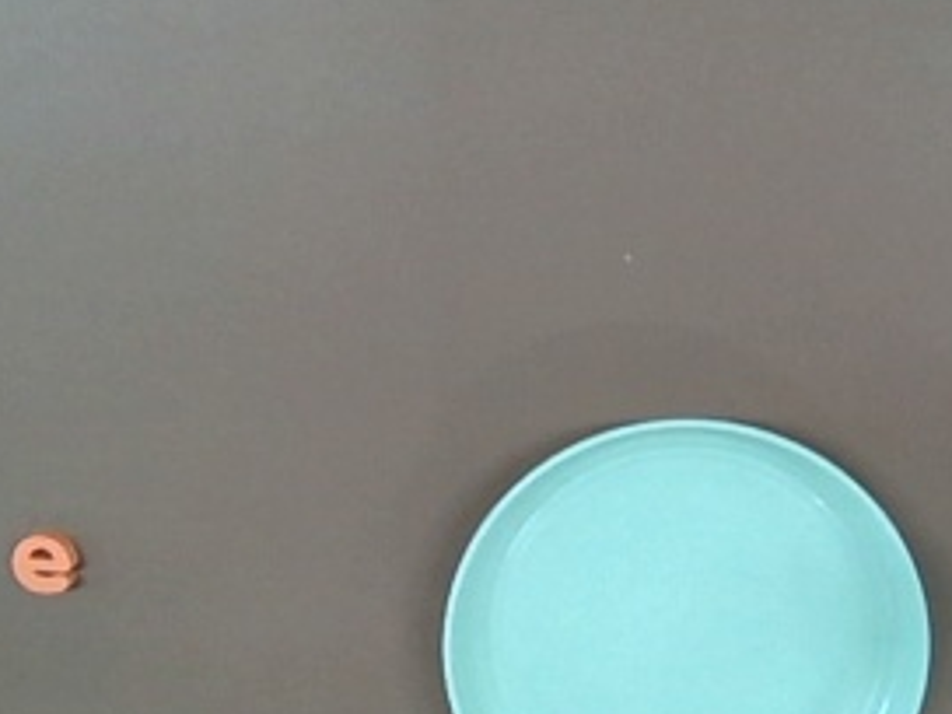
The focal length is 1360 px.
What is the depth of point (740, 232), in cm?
54.0
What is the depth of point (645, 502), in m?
0.559
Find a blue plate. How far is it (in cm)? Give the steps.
Location: (687, 642)
Edge pixels: (446, 647), (929, 647)
Size in the image = 929 - 446 = 483 px
True size ≈ 19.7 cm
Depth = focal length * true size / size in the image = 1360 * 19.7 / 483 = 55.5 cm
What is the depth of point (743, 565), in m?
0.564
